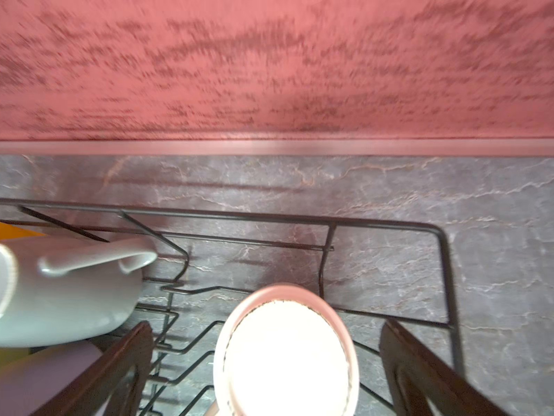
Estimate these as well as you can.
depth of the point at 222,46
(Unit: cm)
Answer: 16.9
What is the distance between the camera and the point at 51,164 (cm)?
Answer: 29.0
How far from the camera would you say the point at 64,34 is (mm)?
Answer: 159
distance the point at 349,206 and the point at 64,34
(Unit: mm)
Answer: 279
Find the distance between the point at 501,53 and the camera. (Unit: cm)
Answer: 17.6
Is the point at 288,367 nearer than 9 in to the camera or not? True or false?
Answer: True.
